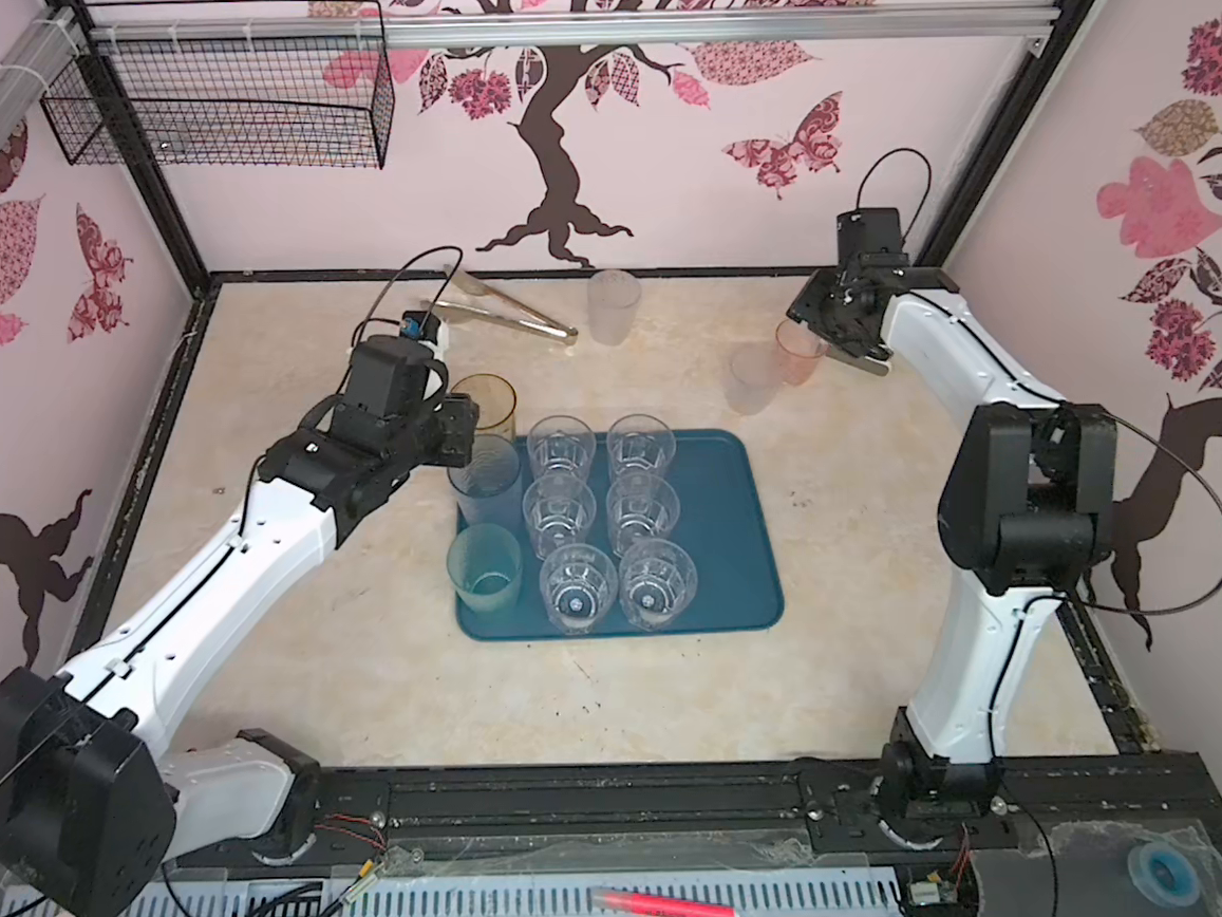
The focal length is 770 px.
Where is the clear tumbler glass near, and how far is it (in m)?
(637, 507), 0.942 m
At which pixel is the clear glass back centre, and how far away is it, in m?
(657, 580), 0.898 m
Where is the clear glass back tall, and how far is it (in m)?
(614, 295), 1.123 m
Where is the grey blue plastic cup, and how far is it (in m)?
(484, 493), 0.926 m
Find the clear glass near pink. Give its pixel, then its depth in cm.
(562, 446), 100.8 cm
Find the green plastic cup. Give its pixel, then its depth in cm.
(484, 560), 86.8 cm
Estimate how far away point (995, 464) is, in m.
0.537
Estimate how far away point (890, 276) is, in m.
0.726
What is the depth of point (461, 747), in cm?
80.5
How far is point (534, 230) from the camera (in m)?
1.215
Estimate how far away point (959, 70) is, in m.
1.032
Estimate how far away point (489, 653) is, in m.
0.863
